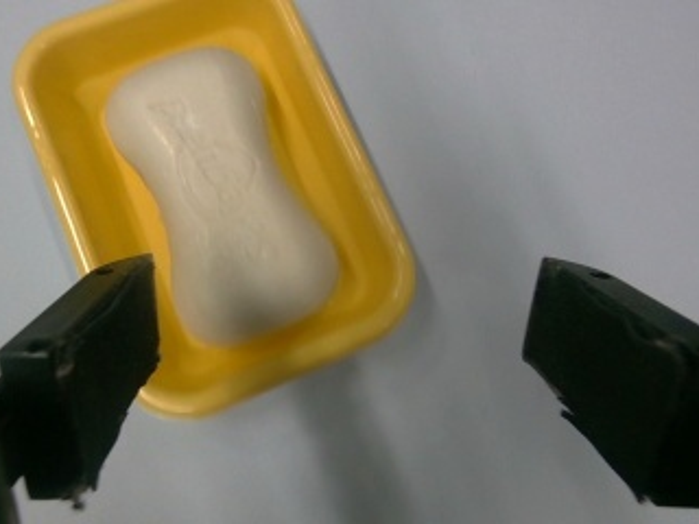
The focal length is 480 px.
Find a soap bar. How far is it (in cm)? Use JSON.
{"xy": [254, 267], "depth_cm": 13.2}
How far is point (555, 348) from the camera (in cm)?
8.8
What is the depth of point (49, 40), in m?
0.146
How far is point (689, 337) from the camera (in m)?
0.067
